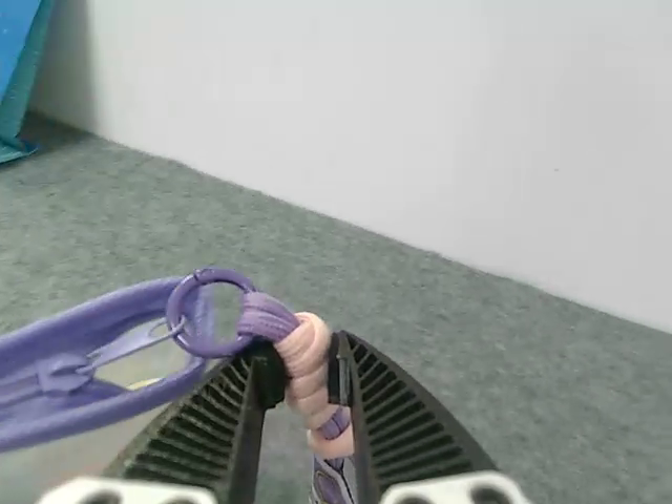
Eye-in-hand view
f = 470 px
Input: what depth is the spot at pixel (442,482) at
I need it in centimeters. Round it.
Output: Approximately 8 cm.
